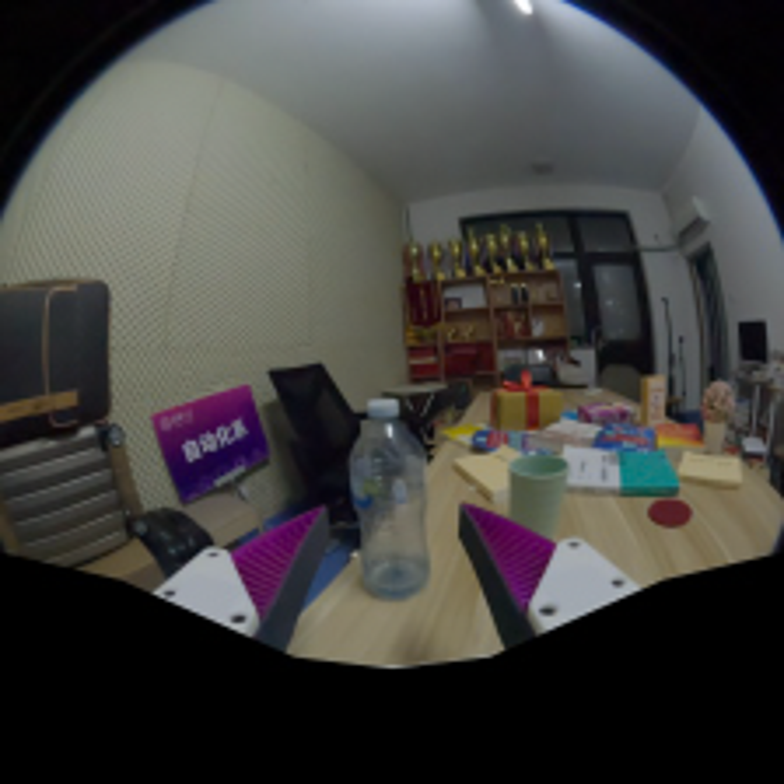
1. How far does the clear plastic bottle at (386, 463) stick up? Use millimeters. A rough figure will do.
199 mm
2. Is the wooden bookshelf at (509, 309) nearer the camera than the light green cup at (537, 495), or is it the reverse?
The light green cup
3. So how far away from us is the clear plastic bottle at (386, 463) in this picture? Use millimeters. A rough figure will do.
266 mm
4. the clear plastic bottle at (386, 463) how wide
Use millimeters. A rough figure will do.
66 mm
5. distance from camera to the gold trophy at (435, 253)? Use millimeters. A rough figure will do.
3330 mm
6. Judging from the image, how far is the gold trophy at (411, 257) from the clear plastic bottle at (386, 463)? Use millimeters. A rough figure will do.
3565 mm
